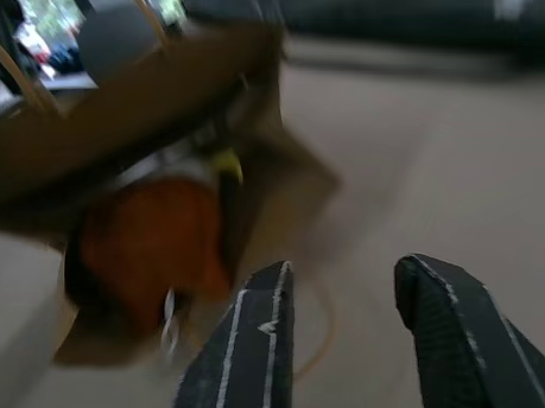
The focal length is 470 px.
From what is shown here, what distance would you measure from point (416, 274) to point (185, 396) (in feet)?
0.162

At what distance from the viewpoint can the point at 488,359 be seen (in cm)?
6.2

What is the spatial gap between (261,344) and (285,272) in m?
0.021

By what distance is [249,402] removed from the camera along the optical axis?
0.059 m

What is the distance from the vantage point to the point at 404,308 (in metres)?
0.095

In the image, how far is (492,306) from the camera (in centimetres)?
7.0

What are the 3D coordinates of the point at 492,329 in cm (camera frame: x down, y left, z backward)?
(1.9, -3.2, -6.6)

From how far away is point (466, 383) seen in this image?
0.063 m

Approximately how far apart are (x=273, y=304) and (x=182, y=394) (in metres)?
0.020

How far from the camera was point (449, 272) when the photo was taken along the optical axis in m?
0.082

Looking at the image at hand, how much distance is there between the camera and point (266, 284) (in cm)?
8.2

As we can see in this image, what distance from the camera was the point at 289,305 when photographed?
0.079 meters

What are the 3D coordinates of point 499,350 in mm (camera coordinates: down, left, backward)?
(21, -32, -63)

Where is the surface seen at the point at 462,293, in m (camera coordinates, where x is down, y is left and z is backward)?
(0.015, -0.031, -0.073)

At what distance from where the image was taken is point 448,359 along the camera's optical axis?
2.76 inches
